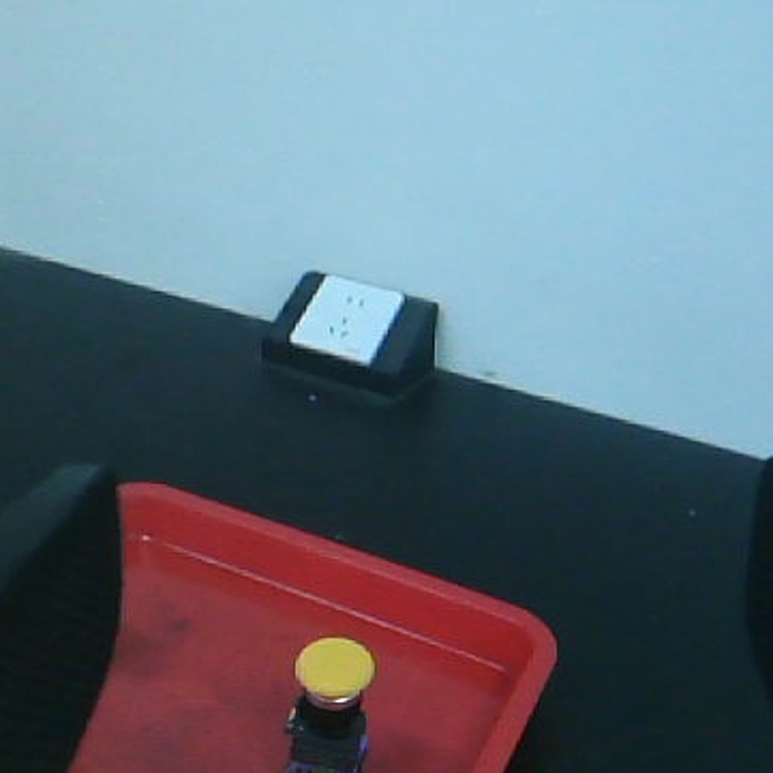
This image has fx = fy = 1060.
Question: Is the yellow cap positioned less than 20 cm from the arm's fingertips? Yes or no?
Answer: No

